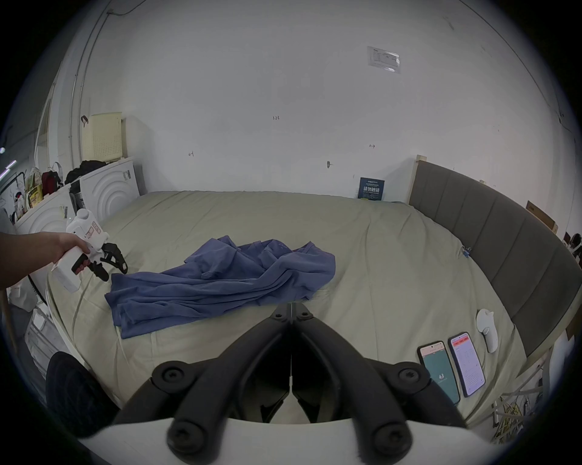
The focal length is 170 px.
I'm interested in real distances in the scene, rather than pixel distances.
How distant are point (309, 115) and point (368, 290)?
3.190 ft

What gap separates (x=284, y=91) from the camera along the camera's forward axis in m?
0.799

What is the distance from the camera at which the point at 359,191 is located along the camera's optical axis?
1063mm

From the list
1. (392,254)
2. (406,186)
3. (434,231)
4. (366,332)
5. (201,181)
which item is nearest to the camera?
(366,332)

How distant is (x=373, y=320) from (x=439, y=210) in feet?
2.311

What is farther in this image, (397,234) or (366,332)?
(397,234)

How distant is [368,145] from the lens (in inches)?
35.87

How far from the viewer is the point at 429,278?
38.1 centimetres

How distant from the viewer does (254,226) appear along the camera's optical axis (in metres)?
0.632

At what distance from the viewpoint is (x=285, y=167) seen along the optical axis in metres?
1.038

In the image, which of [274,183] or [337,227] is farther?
[274,183]

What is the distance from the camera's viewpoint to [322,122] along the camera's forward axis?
880 mm

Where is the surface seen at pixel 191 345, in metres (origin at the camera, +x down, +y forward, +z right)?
(0.214, 0.244, -0.189)

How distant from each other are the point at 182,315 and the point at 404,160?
1320 mm

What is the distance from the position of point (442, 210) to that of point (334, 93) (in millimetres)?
869

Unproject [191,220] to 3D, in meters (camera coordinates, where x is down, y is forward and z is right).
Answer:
(-0.053, 0.667, -0.431)

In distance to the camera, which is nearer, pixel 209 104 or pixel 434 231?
pixel 434 231

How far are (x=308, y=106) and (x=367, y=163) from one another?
0.503 m

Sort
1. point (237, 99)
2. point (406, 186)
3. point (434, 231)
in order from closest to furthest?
point (434, 231) < point (237, 99) < point (406, 186)

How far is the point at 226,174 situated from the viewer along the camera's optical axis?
109.2cm

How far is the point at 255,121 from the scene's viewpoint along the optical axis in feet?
2.975

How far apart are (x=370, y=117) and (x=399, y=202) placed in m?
0.579

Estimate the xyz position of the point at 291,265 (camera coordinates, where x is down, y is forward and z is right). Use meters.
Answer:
(0.068, 0.355, 0.001)
